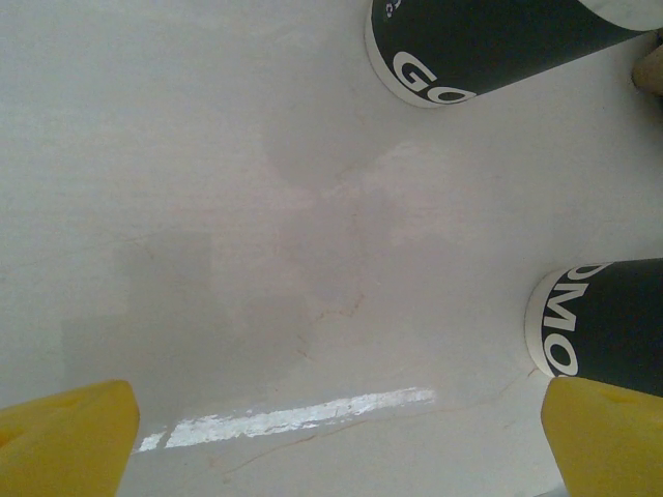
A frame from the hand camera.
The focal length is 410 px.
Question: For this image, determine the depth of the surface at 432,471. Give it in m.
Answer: About 0.188 m.

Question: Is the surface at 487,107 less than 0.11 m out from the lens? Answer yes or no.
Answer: No.

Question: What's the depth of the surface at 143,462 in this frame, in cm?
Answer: About 14.4 cm.

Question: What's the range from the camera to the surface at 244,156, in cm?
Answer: About 16.0 cm.

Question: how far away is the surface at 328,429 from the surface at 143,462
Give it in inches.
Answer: About 2.8 in.

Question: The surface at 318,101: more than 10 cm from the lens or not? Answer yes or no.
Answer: Yes.

